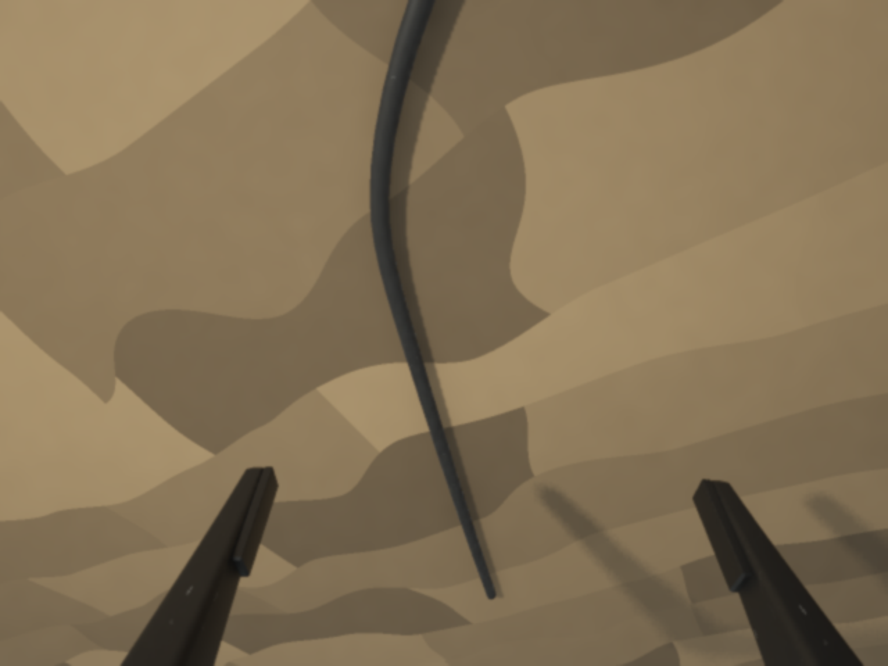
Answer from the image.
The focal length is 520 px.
L/R offset from the jaws to pixel (874, 4) = 4 in to the right
distance camera to pixel (577, 182) = 6 in
end effector to pixel (874, 4) axial = 3 in
hand lateral shift for pixel (648, 371) = 3 in to the right
pixel (648, 371) ahead of fingertips along the gripper's pointing direction = 3 in
hand lateral shift for pixel (577, 182) = 1 in to the right
